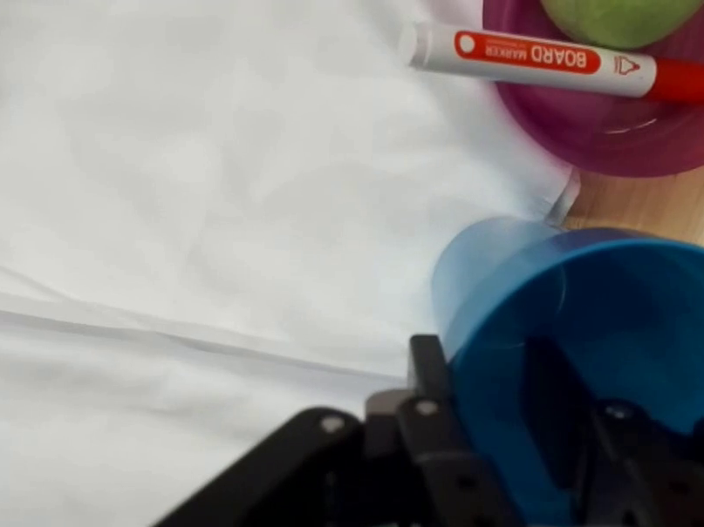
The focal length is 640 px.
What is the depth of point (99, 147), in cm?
29.9
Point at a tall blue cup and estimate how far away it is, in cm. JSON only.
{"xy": [686, 321], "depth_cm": 18.4}
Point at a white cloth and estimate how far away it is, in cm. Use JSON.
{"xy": [119, 217], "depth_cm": 30.6}
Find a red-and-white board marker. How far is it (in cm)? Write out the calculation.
Pixel: (546, 63)
Edge pixels: (566, 88), (573, 44)
Apparent size = √((573 - 566)² + (88 - 44)²) = 45 px
Physical size ≈ 1.5 cm
Distance = focal length · physical size / apparent size = 640 · 1.5 / 45 = 21.3 cm
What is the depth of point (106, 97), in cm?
29.5
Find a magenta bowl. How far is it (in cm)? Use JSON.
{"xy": [651, 148], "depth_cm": 25.4}
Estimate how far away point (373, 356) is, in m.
0.31
